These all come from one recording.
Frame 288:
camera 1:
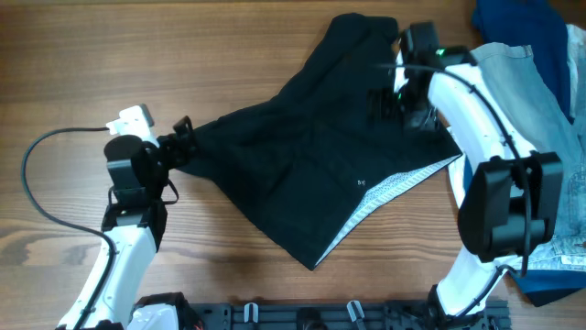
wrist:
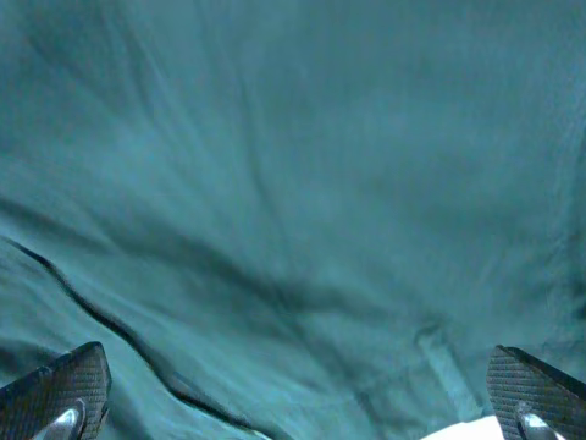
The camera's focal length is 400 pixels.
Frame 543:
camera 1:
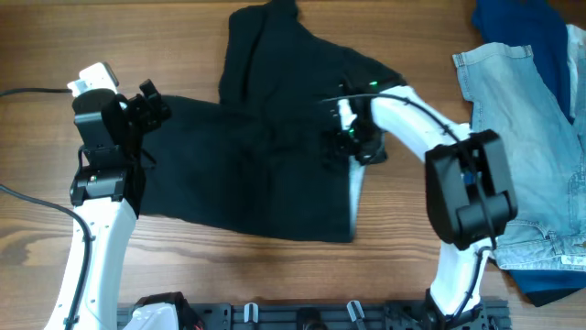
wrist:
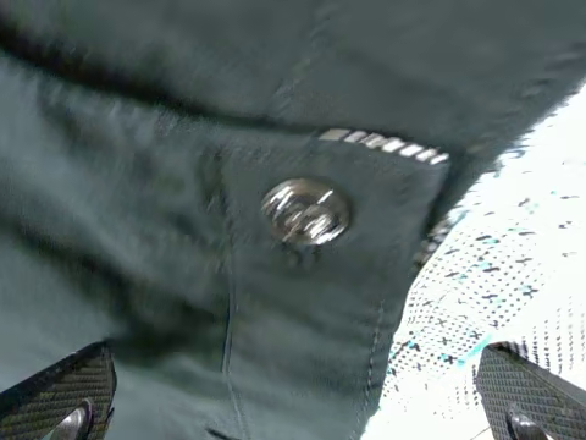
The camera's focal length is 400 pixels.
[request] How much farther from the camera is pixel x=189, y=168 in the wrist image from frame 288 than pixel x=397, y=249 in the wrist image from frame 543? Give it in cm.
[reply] 8.4
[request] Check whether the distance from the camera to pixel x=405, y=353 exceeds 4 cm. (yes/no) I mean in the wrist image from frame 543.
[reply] yes
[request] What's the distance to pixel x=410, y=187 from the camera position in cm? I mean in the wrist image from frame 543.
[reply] 7.6
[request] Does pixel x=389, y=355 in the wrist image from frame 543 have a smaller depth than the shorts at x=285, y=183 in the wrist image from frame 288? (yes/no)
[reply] yes
